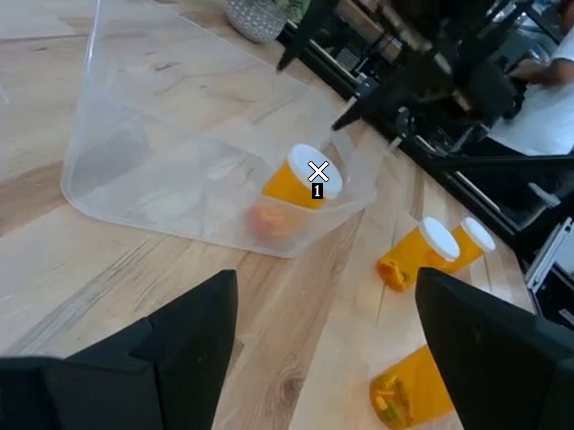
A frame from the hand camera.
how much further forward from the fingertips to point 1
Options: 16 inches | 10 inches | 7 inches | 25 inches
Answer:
7 inches
